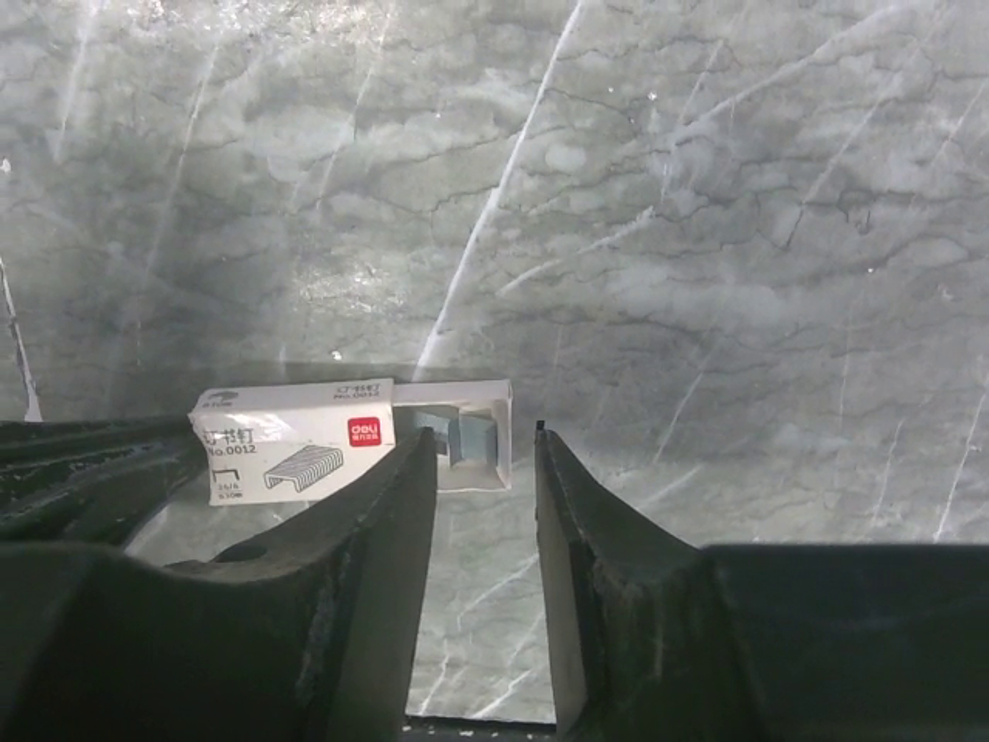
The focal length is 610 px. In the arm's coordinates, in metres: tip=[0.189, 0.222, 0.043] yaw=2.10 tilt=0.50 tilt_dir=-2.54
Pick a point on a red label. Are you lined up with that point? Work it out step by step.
Red label: pixel (362, 428)
Spot straight below the gripper: (491, 402)
Gap right in the image: about -0.035 m
Gap up in the image: about -0.004 m
Image right, in the arm's axes = (cos(yaw), sin(yaw)) = (cos(2.10), sin(2.10)) = (-0.505, 0.863)
Image up, in the arm's axes = (-sin(yaw), cos(yaw)) = (-0.863, -0.505)
Move = gap right * image right + gap up * image up = -0.035 * (-0.505, 0.863) + (-0.004) * (-0.863, -0.505) = (0.021, -0.028) m
New position = tip + move = (0.189, 0.222) + (0.021, -0.028) = (0.210, 0.194) m
Length of the move = sqrt(0.021^2 + (-0.028)^2) = 0.035 m
Lined up (within 0.02 m)? 0.035 >= 0.02, so no
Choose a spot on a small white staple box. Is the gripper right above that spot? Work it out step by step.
Small white staple box: pixel (283, 444)
Spot straight below the gripper: (491, 402)
Gap right in the image: about -0.056 m
Gap up in the image: about -0.009 m
Image right, in the arm's axes = (cos(yaw), sin(yaw)) = (cos(2.10), sin(2.10)) = (-0.505, 0.863)
Image up, in the arm's axes = (-sin(yaw), cos(yaw)) = (-0.863, -0.505)
Move = gap right * image right + gap up * image up = -0.056 * (-0.505, 0.863) + (-0.009) * (-0.863, -0.505) = (0.036, -0.044) m
New position = tip + move = (0.189, 0.222) + (0.036, -0.044) = (0.225, 0.178) m
Length of the move = sqrt(0.036^2 + (-0.044)^2) = 0.057 m
Lined up (within 0.02 m)? 0.057 >= 0.02, so no
